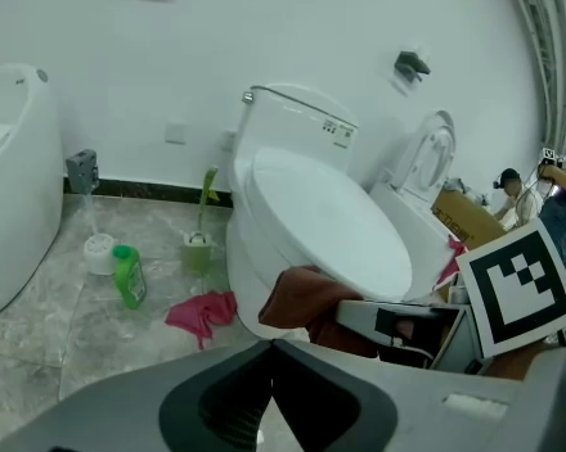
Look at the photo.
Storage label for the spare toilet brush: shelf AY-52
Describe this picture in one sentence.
A wide view from a gripper shows a white toilet with its lid closed, with cleaning items and a cloth on the grey tiled floor beside it.
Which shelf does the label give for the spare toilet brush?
The spare toilet brush goes on shelf AY-52.
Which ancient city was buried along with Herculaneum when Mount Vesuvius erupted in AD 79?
Pompeii
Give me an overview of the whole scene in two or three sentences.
White toilets stand along a pale wall on a grey tiled floor, with a bottle, a brush holder and cloths nearby. A black gripper reaches in from the bottom edge, and a white panel with a black square marker is on the right. Further back on the right are a cardboard box and a person wearing a dark cap.
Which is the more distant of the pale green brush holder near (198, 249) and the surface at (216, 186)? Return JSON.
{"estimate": "surface at (216, 186)"}
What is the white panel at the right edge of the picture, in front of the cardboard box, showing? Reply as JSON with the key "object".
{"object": "black and white square marker"}
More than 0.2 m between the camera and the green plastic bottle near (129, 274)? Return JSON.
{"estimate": true}
